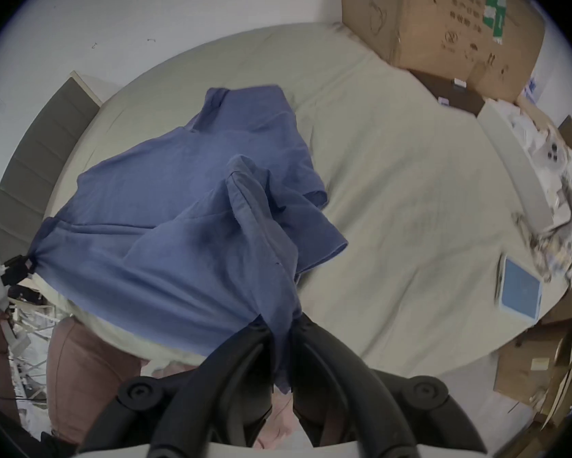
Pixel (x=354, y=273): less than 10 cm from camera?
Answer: no
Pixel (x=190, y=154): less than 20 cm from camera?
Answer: no
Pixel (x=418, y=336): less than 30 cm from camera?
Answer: yes
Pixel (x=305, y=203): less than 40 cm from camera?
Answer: yes
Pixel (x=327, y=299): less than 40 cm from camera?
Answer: yes
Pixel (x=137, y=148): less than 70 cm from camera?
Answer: yes
